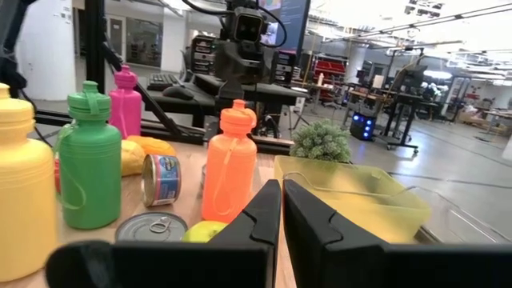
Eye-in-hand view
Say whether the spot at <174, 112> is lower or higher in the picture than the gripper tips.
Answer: The spot at <174, 112> is higher in the picture.
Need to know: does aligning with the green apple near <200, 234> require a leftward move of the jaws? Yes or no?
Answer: yes
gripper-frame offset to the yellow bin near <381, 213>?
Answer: In the gripper frame, the offset from the fingertips to the yellow bin near <381, 213> is 196mm to the right, 200mm down and 268mm forward.
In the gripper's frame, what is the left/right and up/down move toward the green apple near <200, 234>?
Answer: The gripper should go 73mm to the left and 139mm down.
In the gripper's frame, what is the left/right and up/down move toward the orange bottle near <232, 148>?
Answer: You'd move 43mm to the left and 72mm down.
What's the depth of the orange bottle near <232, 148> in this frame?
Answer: 352mm, roughly.
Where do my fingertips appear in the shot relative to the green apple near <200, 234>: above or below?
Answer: The fingertips appear above the green apple near <200, 234> in the shot.
